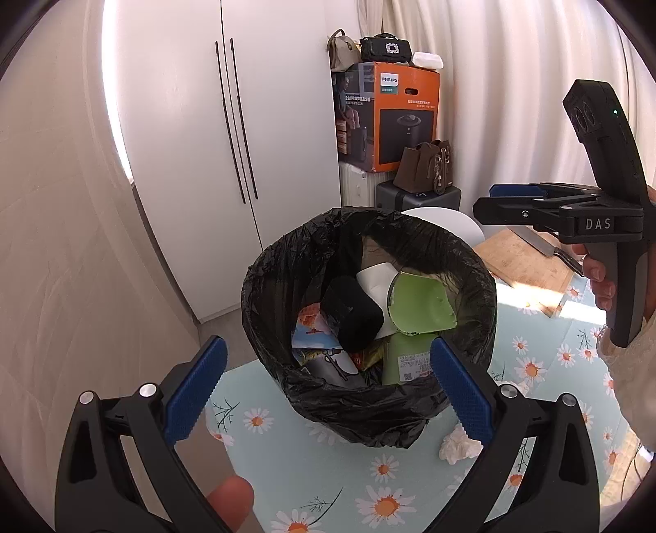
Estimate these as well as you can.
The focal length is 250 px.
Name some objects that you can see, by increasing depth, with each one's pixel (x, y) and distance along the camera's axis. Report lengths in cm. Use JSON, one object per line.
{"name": "crumpled white tissue", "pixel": [456, 446], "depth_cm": 21.2}
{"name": "green broken cup", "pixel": [417, 304], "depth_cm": 28.1}
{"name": "black trash bin", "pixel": [294, 272], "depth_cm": 30.3}
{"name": "white cup", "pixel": [376, 280], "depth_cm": 31.0}
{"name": "wooden cutting board", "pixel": [522, 260], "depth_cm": 46.9}
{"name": "white wardrobe", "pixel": [225, 107], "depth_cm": 84.2}
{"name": "orange cardboard box", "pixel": [382, 109], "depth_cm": 90.8}
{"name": "brown handbag", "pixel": [426, 167], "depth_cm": 96.6}
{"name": "black suitcase", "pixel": [388, 196], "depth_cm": 113.0}

